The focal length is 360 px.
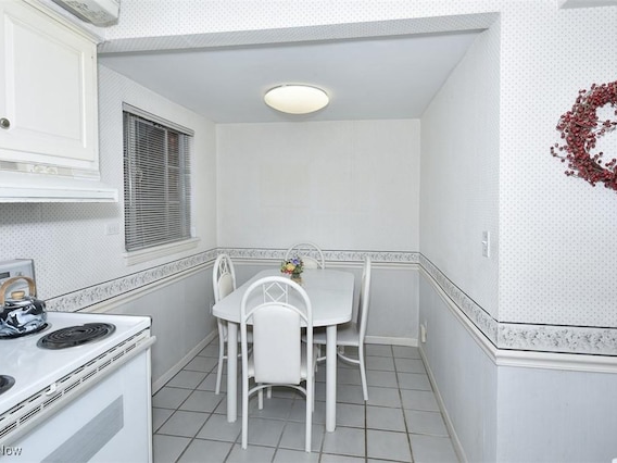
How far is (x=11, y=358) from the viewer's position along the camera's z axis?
120 cm

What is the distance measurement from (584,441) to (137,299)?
2.58 m

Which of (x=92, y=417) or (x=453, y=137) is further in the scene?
(x=453, y=137)

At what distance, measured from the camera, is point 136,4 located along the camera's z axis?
67.8 inches

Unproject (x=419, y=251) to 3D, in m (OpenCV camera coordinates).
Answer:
(1.09, 0.20, 3.53)

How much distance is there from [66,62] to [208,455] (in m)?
2.07

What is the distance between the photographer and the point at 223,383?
280 cm

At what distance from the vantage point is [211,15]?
165cm

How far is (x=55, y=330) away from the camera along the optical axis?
145cm

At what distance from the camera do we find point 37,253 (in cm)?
177

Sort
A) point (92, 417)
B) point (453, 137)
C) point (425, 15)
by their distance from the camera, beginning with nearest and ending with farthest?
point (92, 417), point (425, 15), point (453, 137)

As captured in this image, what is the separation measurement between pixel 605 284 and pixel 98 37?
8.02 ft

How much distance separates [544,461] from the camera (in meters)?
1.49

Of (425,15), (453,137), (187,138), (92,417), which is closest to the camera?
(92,417)

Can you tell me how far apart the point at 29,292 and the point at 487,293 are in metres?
2.01

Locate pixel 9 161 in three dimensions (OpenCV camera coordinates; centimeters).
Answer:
(-105, -24, 126)

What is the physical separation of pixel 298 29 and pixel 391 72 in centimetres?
91

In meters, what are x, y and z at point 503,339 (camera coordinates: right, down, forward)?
(0.81, 0.45, 1.49)

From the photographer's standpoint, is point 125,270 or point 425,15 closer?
point 425,15

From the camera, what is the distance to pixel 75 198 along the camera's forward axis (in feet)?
4.66

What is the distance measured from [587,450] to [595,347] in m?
0.43

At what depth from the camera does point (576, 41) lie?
1415 mm

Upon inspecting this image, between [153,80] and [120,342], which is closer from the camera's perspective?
[120,342]
